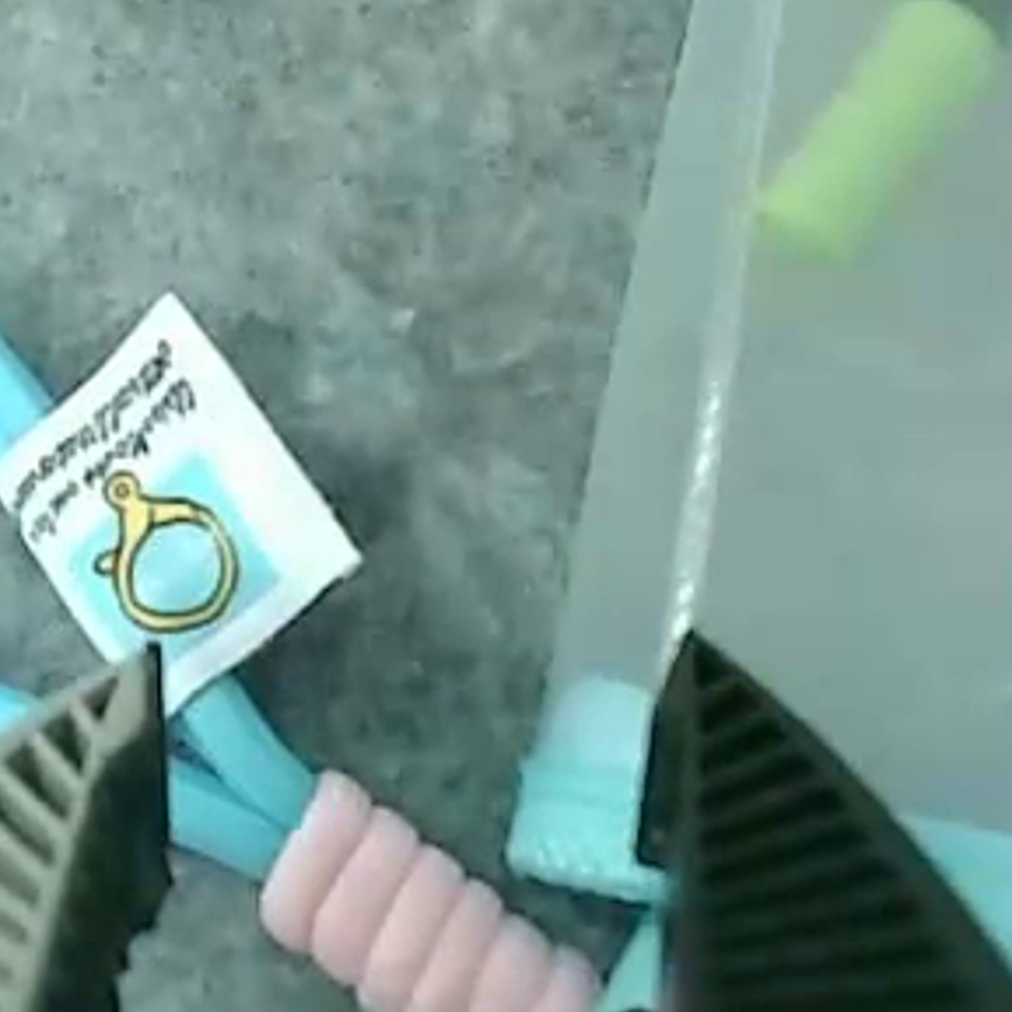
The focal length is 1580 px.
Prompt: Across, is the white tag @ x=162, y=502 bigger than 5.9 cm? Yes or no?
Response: no

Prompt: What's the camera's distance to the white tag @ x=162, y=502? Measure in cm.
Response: 15.3

